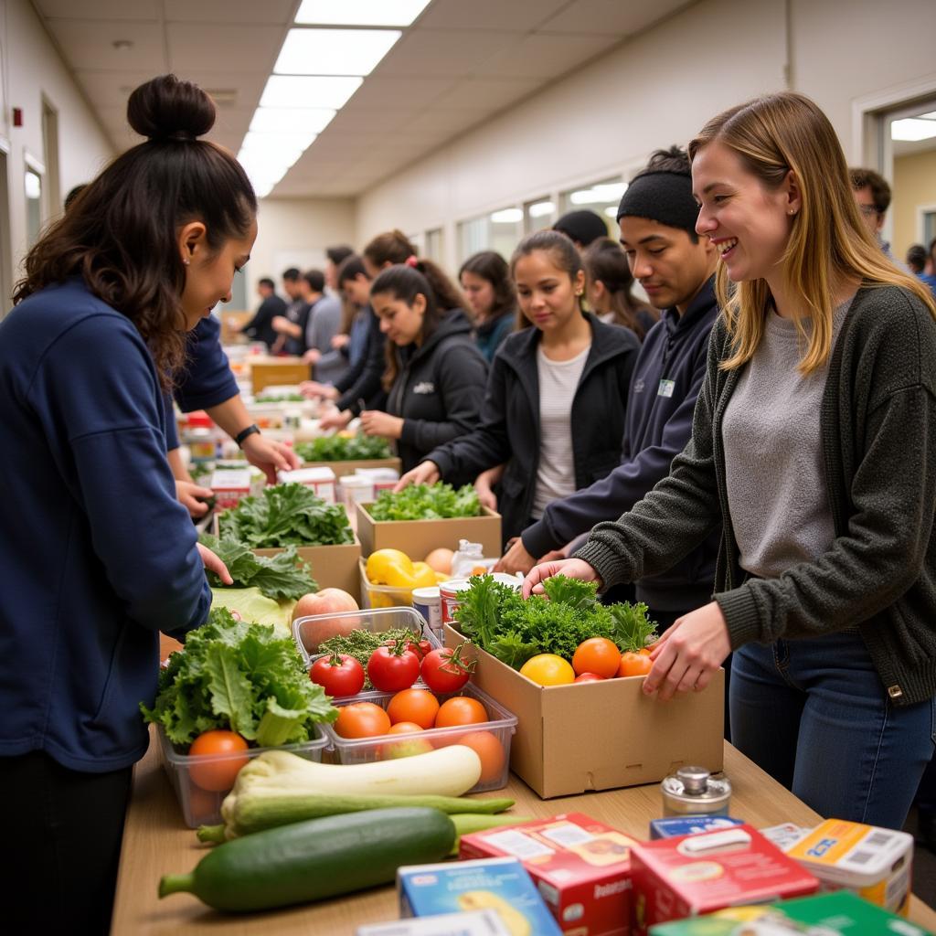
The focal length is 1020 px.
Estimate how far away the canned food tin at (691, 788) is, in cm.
125.2
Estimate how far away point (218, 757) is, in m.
1.397
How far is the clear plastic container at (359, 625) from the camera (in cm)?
204.3
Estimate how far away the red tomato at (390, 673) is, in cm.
169.2
